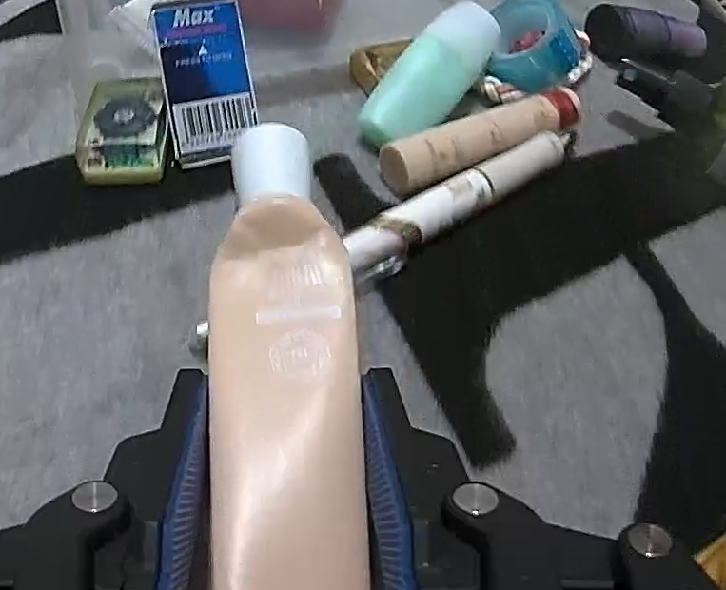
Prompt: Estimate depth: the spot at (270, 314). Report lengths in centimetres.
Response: 11.7 centimetres

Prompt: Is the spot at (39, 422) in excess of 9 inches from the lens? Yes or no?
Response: no

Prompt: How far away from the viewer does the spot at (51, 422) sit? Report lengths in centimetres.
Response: 11.7 centimetres

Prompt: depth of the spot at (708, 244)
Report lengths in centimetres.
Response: 18.0 centimetres

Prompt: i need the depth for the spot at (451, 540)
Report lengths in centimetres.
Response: 7.8 centimetres

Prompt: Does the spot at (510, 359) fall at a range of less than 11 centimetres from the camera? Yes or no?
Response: no

